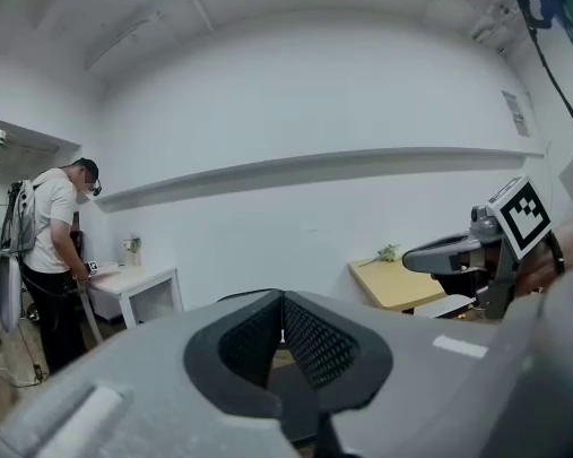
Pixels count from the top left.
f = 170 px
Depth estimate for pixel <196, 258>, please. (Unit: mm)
I'd say 1337 mm.
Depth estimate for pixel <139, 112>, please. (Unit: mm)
I'd say 1144 mm.
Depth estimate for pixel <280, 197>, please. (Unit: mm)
I'd say 1229 mm.
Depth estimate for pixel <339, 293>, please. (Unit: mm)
I'd say 1237 mm.
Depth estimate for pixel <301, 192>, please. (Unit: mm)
I'd say 1212 mm.
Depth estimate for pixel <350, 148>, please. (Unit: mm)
I'd say 1025 mm.
